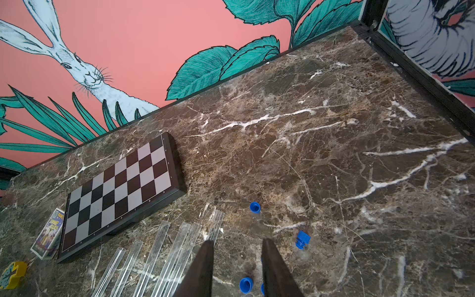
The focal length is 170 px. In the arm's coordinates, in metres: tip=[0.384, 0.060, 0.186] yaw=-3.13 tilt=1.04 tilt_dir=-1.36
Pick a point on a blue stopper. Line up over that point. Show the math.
Blue stopper: at (246, 283)
Going straight down, the gripper lands at: (274, 255)
Gap right in the image ≈ -0.040 m
Gap up in the image ≈ -0.031 m
Image right, in the arm's axes = (cos(yaw), sin(yaw)) = (cos(-3.13), sin(-3.13)) = (-1.000, -0.012)
Image up, in the arm's axes = (-sin(yaw), cos(yaw)) = (0.012, -1.000)
Move = gap right · image right + gap up · image up = -0.040 · (-1.000, -0.012) + (-0.031) · (0.012, -1.000) = (0.040, 0.031) m
Target = tip + move = (0.384, 0.060) + (0.040, 0.031) = (0.424, 0.091) m
Length of the move = √(0.040² + 0.031²) = 0.051 m
Lined up already (within 0.02 m)? 0.051 ≥ 0.02, so no
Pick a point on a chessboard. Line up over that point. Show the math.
Chessboard: at (141, 184)
Going straight down, the gripper lands at: (274, 255)
Gap right in the image ≈ -0.249 m
Gap up in the image ≈ 0.114 m
Image right, in the arm's axes = (cos(yaw), sin(yaw)) = (cos(-3.13), sin(-3.13)) = (-1.000, -0.012)
Image up, in the arm's axes = (-sin(yaw), cos(yaw)) = (0.012, -1.000)
Move = gap right · image right + gap up · image up = -0.249 · (-1.000, -0.012) + 0.114 · (0.012, -1.000) = (0.250, -0.111) m
Target = tip + move = (0.384, 0.060) + (0.250, -0.111) = (0.634, -0.051) m
Length of the move = √(0.250² + (-0.111)²) = 0.274 m
Lined up already (within 0.02 m)? 0.274 ≥ 0.02, so no
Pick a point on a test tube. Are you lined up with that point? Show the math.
Test tube: at (121, 251)
Going straight down, the gripper lands at: (274, 255)
Gap right in the image ≈ -0.290 m
Gap up in the image ≈ 0.005 m
Image right, in the arm's axes = (cos(yaw), sin(yaw)) = (cos(-3.13), sin(-3.13)) = (-1.000, -0.012)
Image up, in the arm's axes = (-sin(yaw), cos(yaw)) = (0.012, -1.000)
Move = gap right · image right + gap up · image up = -0.290 · (-1.000, -0.012) + 0.005 · (0.012, -1.000) = (0.290, -0.002) m
Target = tip + move = (0.384, 0.060) + (0.290, -0.002) = (0.674, 0.058) m
Length of the move = √(0.290² + (-0.002)²) = 0.290 m
Lined up (within 0.02 m)? 0.290 ≥ 0.02, so no
